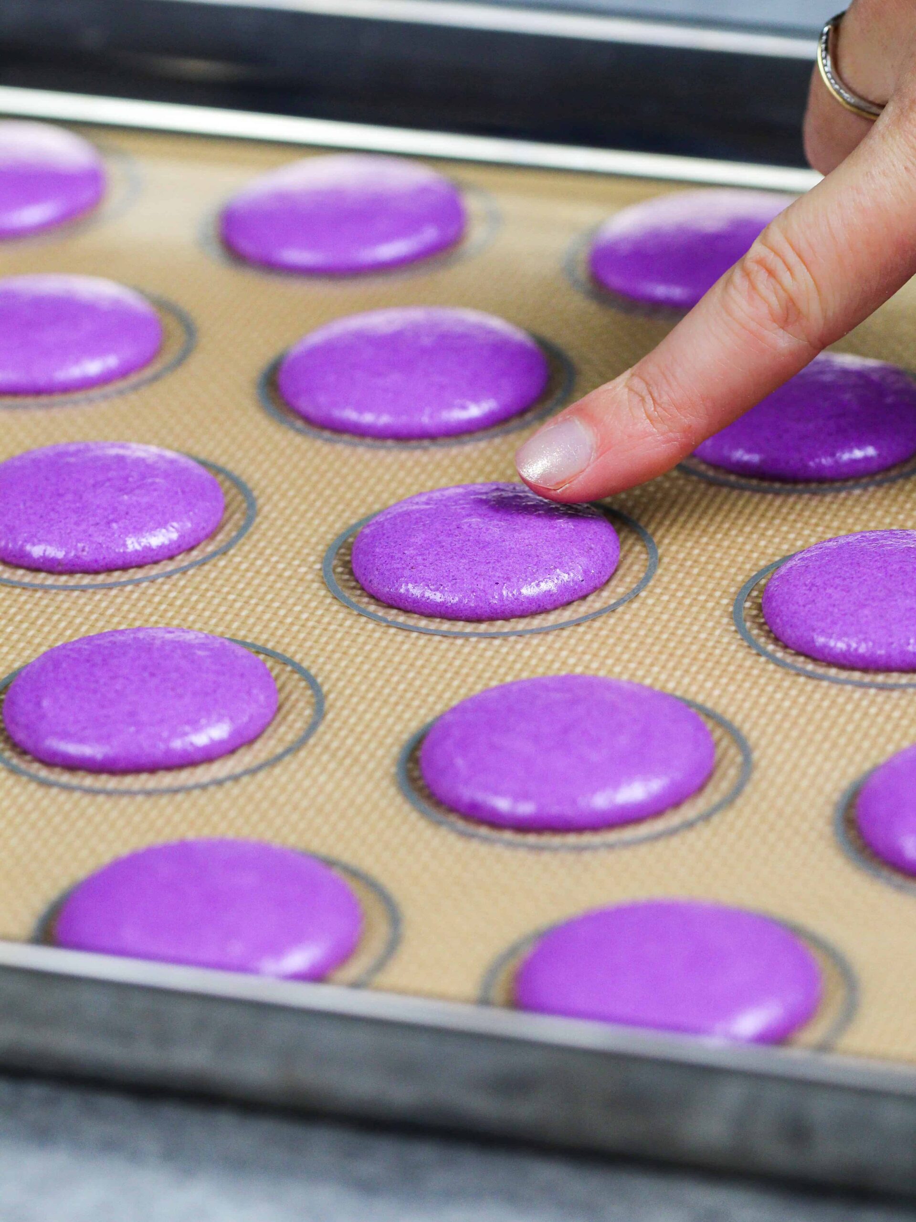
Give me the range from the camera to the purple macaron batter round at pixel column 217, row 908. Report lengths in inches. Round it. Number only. 13
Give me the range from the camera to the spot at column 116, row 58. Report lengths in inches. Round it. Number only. 21
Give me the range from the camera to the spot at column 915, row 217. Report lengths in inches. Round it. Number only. 16
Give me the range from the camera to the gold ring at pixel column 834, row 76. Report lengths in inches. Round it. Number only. 18
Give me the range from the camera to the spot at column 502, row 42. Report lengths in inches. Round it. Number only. 20
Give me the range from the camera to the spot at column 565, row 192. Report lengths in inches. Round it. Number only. 21
